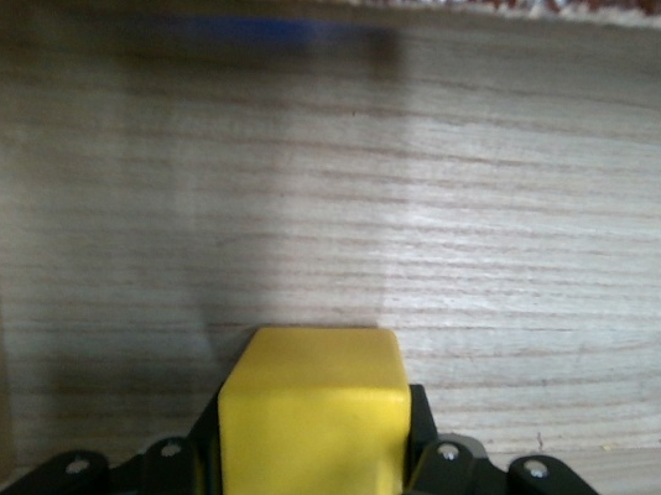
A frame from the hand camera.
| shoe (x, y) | not in the image |
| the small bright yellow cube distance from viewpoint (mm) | 125 |
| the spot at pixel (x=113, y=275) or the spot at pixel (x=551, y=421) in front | spot at pixel (x=113, y=275) |
